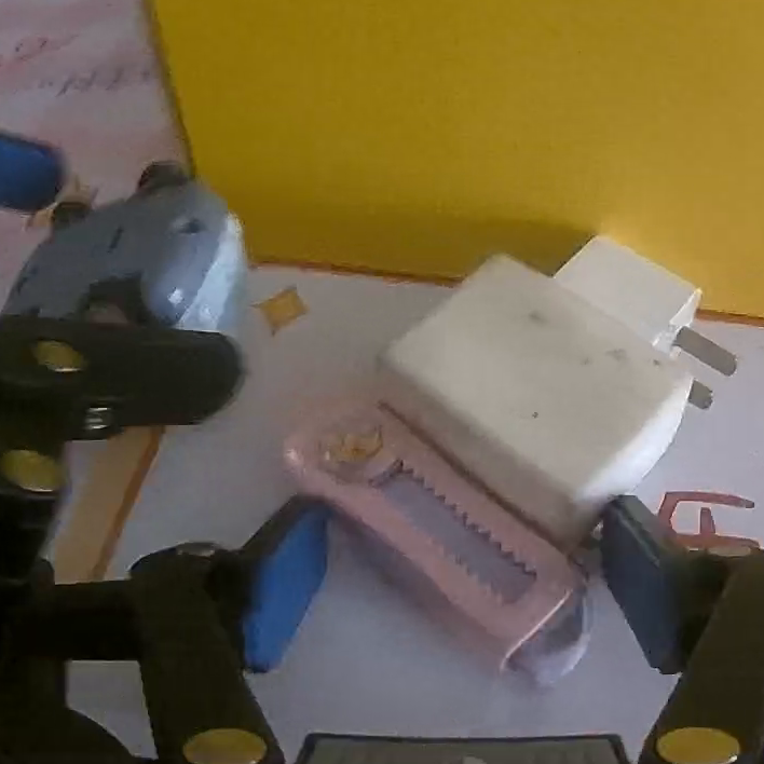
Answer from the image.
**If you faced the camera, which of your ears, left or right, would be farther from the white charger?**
right

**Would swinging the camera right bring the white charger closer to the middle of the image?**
yes

